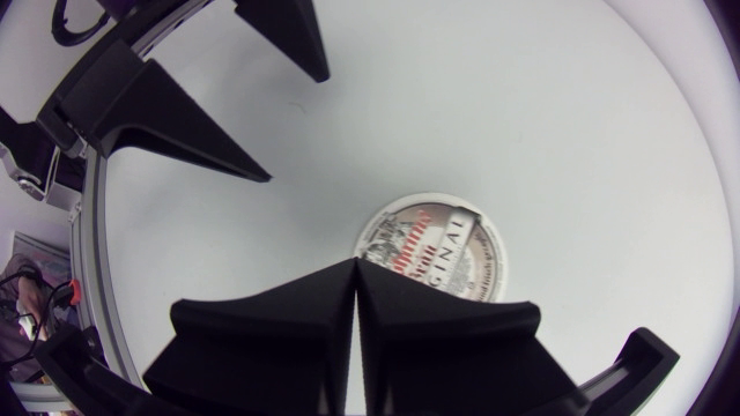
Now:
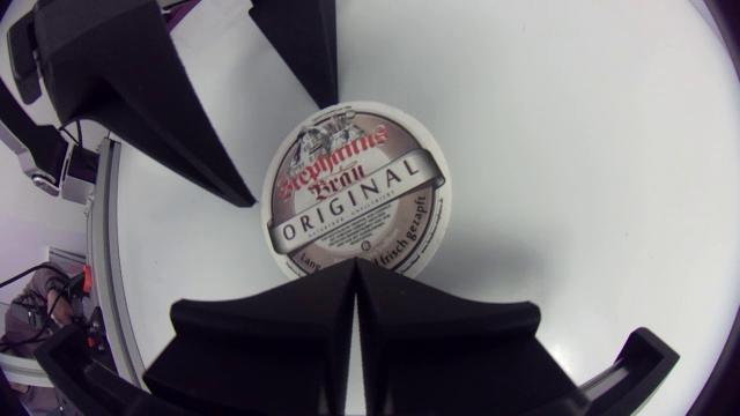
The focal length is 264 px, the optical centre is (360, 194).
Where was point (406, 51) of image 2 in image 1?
[425, 150]
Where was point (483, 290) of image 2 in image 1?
hidden
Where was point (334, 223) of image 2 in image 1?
hidden
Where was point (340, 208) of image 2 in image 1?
hidden
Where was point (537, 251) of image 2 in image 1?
hidden
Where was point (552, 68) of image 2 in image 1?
[535, 181]
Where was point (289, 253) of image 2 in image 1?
hidden
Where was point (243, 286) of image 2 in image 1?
hidden
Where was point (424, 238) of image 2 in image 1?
hidden
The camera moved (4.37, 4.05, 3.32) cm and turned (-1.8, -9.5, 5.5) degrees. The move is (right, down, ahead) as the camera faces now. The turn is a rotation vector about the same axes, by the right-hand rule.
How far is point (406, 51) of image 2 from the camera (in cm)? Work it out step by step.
In image 1: (425, 150)
Lens distortion: too large to triangulate
Estimated depth ≈ 13.4 cm
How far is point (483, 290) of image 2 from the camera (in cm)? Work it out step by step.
In image 1: hidden, so can't triangulate
Estimated depth ≈ 9.6 cm
